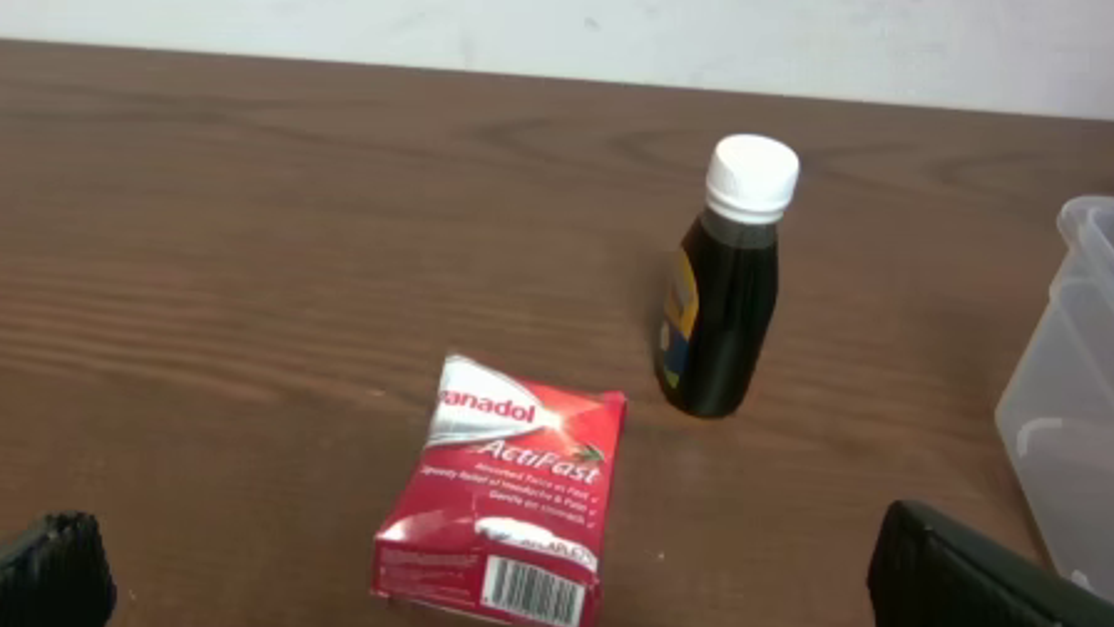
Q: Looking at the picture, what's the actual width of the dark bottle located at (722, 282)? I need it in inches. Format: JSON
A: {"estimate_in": 1.5}
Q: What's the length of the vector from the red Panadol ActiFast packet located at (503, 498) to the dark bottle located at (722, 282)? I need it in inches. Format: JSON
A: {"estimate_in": 4.4}
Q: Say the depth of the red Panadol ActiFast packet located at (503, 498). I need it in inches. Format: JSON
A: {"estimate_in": 9.8}
